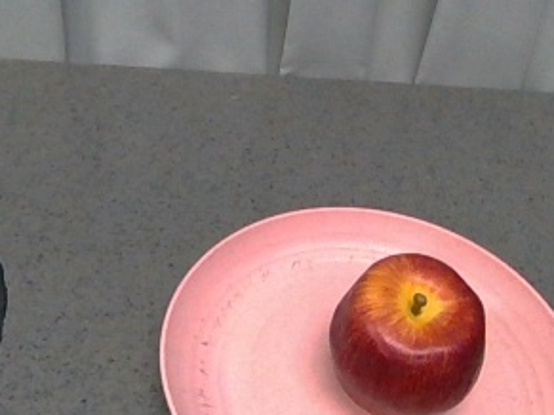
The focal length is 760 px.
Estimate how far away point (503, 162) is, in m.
0.61
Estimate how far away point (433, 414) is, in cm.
37.0
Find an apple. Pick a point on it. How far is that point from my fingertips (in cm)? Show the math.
Where the fingertips would meet: at (319, 268), depth ≈ 10.2 cm
Apple: at (406, 332), depth ≈ 36.5 cm
Ahead = object depth − fingertip depth = 36.5 − 10.2 = 26.3 cm
Right of the fingertips ≈ 6.9 cm
Down from the fingertips ≈ 7.9 cm
Straight-line distance = √(ahead² + right² + down²) = √(26.3² + 6.9² + 7.9²) = 28.3 cm
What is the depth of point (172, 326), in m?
0.42
